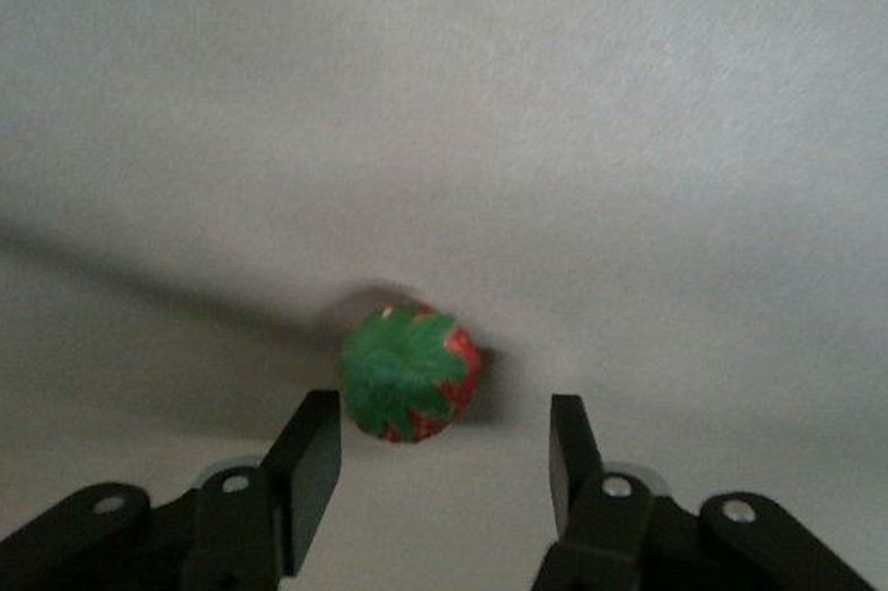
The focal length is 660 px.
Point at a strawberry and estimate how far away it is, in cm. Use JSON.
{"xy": [409, 367], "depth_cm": 13.8}
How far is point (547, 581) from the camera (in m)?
0.085
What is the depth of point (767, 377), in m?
0.177
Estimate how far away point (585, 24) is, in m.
0.147
